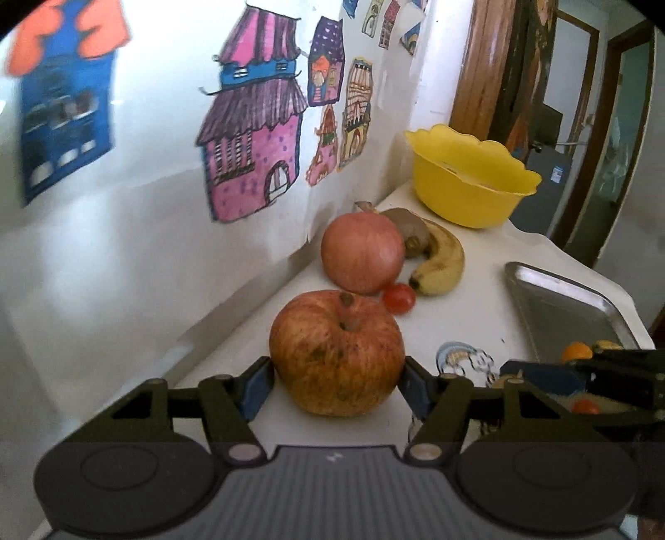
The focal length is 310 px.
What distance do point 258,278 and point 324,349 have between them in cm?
9.7

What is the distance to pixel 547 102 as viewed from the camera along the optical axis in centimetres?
157.0

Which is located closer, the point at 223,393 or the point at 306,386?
the point at 223,393

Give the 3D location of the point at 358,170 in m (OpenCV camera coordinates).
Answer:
(0.024, -0.123, 0.307)

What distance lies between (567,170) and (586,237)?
648 millimetres

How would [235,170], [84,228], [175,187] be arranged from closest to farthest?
1. [84,228]
2. [175,187]
3. [235,170]

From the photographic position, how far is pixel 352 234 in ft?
0.72

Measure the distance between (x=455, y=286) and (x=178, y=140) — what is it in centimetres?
26.3

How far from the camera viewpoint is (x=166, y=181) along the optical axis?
0.333ft

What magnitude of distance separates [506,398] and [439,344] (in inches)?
5.52

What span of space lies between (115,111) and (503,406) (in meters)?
0.15

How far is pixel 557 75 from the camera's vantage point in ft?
4.67

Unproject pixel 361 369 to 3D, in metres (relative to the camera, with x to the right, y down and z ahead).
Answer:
(0.010, 0.033, 0.122)

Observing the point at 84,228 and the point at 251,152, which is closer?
the point at 84,228

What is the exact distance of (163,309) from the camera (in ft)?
0.38

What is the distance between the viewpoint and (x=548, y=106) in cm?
152.8

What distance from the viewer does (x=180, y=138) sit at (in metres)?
0.10

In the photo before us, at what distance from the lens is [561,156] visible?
138.3cm

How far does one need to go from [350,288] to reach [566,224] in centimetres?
247.0

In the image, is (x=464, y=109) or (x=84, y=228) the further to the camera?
(x=464, y=109)

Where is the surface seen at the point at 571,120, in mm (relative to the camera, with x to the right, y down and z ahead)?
(1772, -1253, 1540)

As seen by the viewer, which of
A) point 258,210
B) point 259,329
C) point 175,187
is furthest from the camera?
point 259,329

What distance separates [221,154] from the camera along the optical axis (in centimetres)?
12.3
